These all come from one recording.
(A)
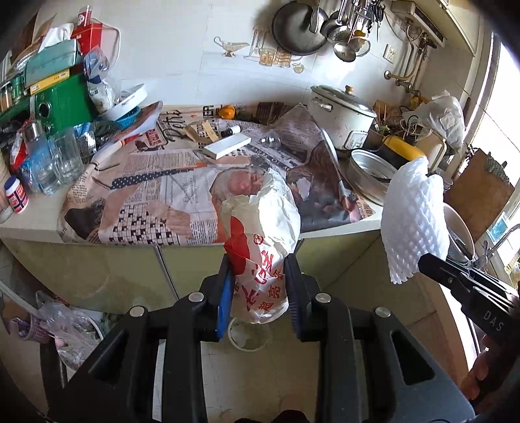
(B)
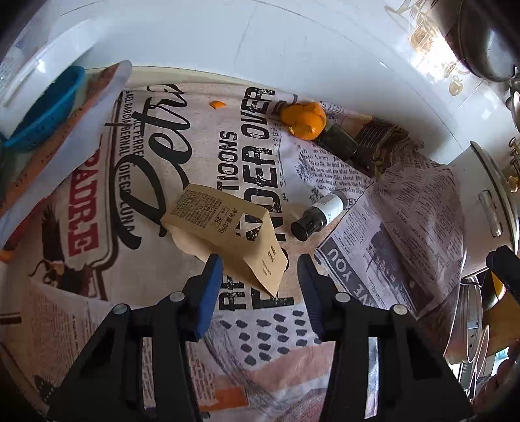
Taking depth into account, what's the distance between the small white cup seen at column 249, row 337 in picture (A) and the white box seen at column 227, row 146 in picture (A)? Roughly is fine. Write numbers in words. seven hundred eighty-two millimetres
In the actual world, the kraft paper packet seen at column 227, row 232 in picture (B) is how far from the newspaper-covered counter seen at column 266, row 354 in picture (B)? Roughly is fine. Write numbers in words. one hundred twelve millimetres
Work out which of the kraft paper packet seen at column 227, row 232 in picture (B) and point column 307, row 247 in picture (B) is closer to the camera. the kraft paper packet seen at column 227, row 232 in picture (B)
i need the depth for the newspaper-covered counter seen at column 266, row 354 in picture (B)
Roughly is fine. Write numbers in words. one hundred thirty-six millimetres
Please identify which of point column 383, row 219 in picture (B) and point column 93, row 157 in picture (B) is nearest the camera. point column 93, row 157 in picture (B)
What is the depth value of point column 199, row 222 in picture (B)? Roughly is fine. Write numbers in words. one hundred twenty-two millimetres
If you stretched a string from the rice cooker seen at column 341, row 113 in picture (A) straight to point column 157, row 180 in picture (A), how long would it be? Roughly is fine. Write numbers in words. five hundred thirty-one millimetres
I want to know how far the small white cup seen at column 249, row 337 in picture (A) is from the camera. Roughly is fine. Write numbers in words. seven hundred sixty-six millimetres
